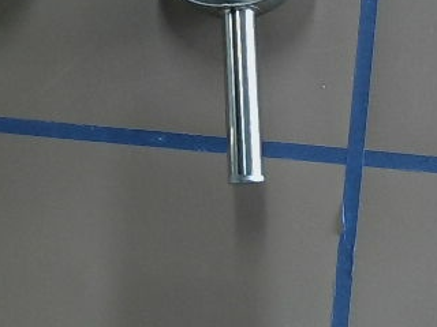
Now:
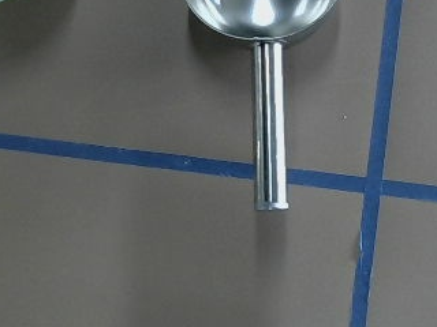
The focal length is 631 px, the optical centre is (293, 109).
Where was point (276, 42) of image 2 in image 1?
[247, 9]
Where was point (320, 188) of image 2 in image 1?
[299, 161]
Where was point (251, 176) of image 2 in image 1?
[227, 150]
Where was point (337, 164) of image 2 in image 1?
[317, 135]
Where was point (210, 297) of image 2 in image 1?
[190, 276]
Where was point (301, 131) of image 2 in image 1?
[278, 102]
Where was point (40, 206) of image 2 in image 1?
[11, 187]
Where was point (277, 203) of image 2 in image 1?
[252, 176]
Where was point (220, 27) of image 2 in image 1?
out of view
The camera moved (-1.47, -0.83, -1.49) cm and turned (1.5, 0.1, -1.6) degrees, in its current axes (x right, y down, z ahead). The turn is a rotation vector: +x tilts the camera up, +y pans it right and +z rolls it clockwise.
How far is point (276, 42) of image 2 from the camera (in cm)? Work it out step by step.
Match in image 1: (247, 9)
Lens distortion: small
Corrected for the turn = (247, 9) rotated by (-1.5, -0.1, 1.6) degrees = (249, 25)
Shift in x = 249 − 276 = -27 px
Pixels from centre = 249 − 293 = -44 px
Depth = (focal length × move right − pixels from centre × move ahead) ÷ shift = (631 × (-1.47) − (-44) × (-1.49)) ÷ (-27) = (-927.57 − 65.56) ÷ (-27) = -993.13 ÷ (-27) = 36.8 cm
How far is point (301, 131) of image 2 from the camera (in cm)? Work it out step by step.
Match in image 1: (278, 102)
Lens distortion: small
Corrected for the turn = (278, 102) rotated by (-1.5, -0.1, 1.6) degrees = (277, 118)
Shift in x = 277 − 301 = -24 px
Pixels from centre = 277 − 293 = -16 px
Depth = (focal length × move right − pixels from centre × move ahead) ÷ shift = (631 × (-1.47) − (-16) × (-1.49)) ÷ (-24) = (-927.57 − 23.84) ÷ (-24) = -951.41 ÷ (-24) = 39.6 cm
